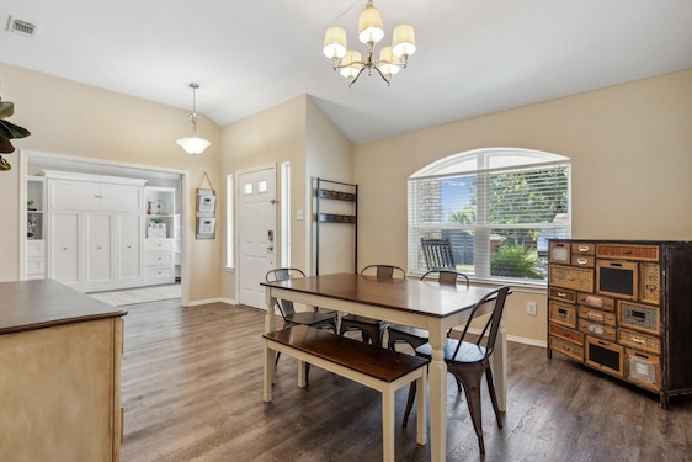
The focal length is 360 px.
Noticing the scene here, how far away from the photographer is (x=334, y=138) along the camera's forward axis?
4974mm

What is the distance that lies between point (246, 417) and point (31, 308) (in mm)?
1319

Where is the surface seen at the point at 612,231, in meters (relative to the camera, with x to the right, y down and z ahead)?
(2.41, 0.00, 3.31)

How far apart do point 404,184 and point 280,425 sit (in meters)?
3.39

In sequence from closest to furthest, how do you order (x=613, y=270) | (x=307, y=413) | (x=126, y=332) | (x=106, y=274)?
(x=307, y=413) → (x=613, y=270) → (x=126, y=332) → (x=106, y=274)

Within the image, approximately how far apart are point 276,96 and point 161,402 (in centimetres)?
367

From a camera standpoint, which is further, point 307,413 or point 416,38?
point 416,38

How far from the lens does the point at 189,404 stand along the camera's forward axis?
94.7 inches

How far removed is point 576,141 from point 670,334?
1.87 meters

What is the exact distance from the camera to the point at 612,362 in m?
2.76

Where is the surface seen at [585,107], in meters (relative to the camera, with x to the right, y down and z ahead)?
(2.26, -1.16, 3.45)

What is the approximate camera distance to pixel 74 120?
4363 mm

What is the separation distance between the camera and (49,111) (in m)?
4.17

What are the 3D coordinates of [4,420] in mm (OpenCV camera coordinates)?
(-1225, 679, 1269)

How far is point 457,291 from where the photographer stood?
2473 millimetres

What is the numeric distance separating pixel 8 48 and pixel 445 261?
526 cm

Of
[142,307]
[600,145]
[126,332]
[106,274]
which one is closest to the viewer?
[600,145]

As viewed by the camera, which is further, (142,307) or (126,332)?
(142,307)

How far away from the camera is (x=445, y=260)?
14.7 feet

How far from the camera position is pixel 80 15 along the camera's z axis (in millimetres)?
3165

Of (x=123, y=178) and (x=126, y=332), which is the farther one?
(x=123, y=178)

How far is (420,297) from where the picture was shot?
7.35 ft

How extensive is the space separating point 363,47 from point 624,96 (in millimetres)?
2378
